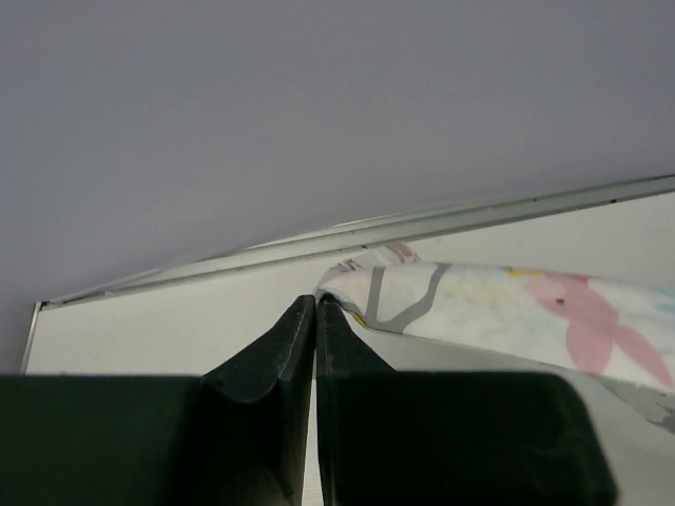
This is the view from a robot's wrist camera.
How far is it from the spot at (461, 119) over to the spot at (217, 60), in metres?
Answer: 0.269 metres
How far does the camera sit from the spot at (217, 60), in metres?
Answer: 0.355 metres
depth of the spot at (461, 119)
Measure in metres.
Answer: 0.465 metres
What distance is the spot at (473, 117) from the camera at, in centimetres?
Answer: 46.5 centimetres
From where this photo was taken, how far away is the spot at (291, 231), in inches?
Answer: 23.5 inches
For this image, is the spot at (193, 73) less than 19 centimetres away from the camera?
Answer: no
